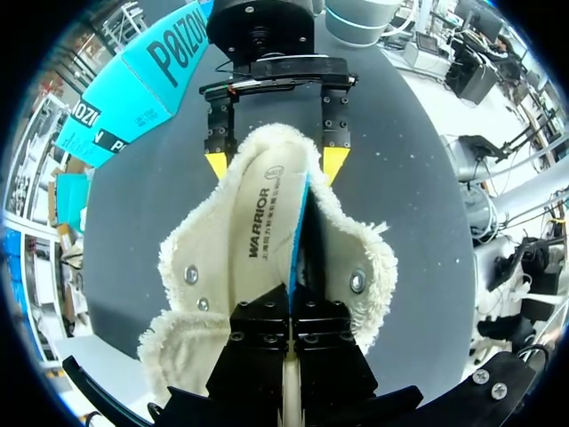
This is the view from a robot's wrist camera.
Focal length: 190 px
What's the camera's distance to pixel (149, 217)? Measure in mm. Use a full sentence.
Measured from the camera, pixel (149, 217) is 189 mm away.
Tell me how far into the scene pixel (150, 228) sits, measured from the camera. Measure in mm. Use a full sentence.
Pixel (150, 228) lies at roughly 186 mm from the camera.
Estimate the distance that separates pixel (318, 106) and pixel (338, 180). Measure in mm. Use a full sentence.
The straight-line distance between pixel (318, 106) and pixel (338, 180) is 102 mm.
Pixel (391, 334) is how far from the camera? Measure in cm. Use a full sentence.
The distance between the lens and pixel (391, 334) is 13.8 cm.
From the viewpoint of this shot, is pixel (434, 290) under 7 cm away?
No.
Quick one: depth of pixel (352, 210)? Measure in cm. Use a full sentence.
The depth of pixel (352, 210) is 16.7 cm.
